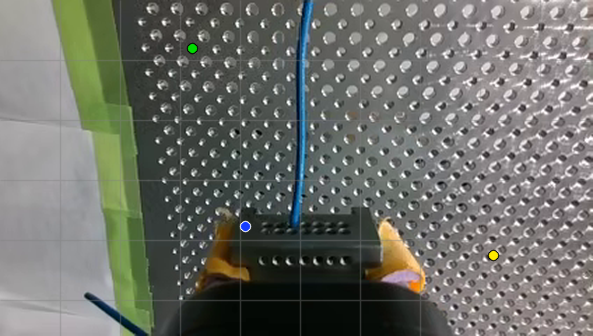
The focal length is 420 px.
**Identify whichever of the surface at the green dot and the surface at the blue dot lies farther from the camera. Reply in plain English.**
It's the surface at the green dot.

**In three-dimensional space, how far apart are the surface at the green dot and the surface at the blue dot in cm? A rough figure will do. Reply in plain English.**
My estimate is 25cm.

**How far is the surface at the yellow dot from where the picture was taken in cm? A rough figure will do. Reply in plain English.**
39cm.

